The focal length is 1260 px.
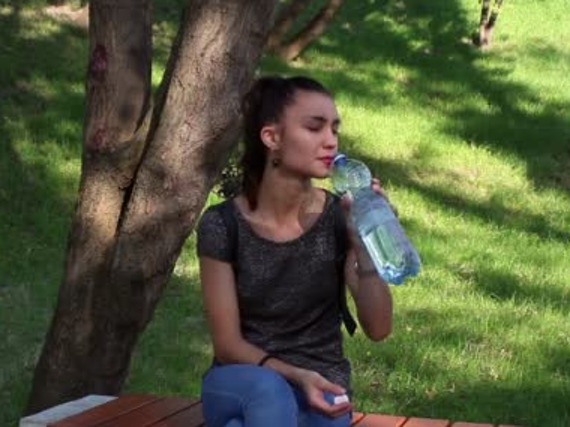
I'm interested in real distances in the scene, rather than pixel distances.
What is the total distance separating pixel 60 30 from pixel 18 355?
29.1 feet

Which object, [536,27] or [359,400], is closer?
[359,400]

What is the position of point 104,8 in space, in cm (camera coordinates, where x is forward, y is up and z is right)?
(577, 94, -83)

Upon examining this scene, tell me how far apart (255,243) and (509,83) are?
1437 cm

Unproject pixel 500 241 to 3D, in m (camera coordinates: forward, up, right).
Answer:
(11.28, -0.25, 1.91)

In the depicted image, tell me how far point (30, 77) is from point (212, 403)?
11.0 meters

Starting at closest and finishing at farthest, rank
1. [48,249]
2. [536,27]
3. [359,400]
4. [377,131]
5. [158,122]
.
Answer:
[158,122] < [359,400] < [48,249] < [377,131] < [536,27]

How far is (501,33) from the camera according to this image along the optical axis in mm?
20910

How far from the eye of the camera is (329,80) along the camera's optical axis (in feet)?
54.0

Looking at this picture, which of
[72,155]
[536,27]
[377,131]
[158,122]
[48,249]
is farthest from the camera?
[536,27]

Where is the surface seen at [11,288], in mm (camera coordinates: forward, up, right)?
(9487, -567, -2071)

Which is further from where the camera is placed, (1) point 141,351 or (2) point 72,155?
(2) point 72,155

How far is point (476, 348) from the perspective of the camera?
769 cm

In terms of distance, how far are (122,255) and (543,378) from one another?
109 inches

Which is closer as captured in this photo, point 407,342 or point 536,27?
point 407,342

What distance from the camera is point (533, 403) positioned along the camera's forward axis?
260 inches

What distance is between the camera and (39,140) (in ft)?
41.8

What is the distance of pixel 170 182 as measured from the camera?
5303mm

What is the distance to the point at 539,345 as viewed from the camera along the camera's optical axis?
7704 millimetres

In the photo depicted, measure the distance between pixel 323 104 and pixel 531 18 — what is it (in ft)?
62.8

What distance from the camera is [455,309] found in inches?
341

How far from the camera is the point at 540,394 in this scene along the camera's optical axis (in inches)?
266

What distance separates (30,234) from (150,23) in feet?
17.2
